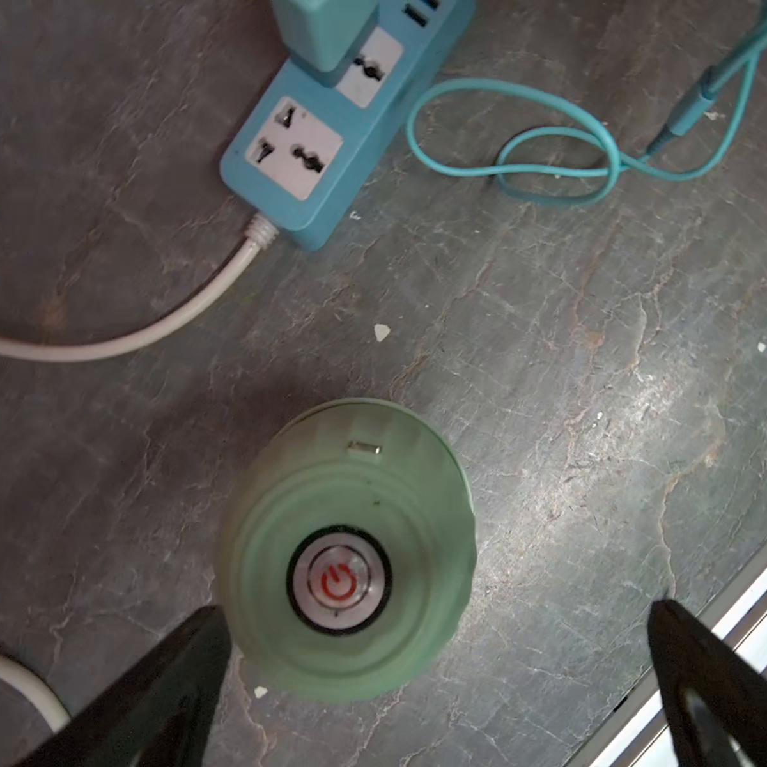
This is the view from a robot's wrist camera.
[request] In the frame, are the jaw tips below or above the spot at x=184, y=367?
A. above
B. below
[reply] B. below
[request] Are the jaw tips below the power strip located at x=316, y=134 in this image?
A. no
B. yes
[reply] B. yes
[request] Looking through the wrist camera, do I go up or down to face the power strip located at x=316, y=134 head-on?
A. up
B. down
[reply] A. up
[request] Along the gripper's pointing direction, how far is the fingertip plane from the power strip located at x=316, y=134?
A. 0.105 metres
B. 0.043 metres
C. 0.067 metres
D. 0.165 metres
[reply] D. 0.165 metres
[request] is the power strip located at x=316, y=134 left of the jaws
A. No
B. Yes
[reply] B. Yes
